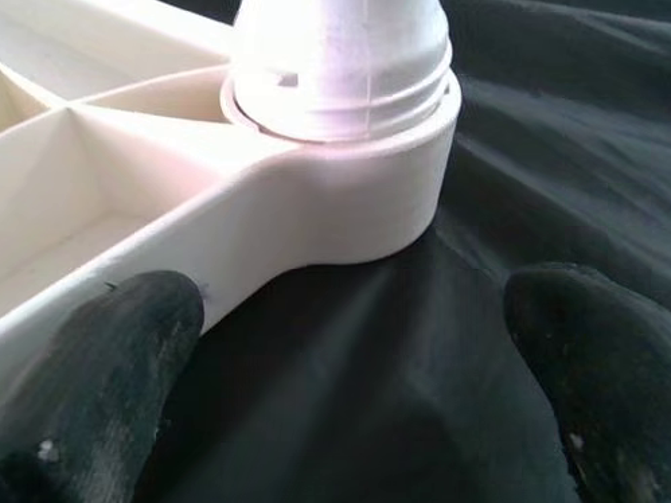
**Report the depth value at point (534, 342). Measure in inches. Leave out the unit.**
3.7

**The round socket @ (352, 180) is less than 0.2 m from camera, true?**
Yes.

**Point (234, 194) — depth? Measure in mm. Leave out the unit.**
112

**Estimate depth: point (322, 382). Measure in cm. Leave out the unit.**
12.5

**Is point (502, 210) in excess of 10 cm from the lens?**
Yes.

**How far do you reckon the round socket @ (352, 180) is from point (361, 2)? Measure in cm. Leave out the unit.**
3.7

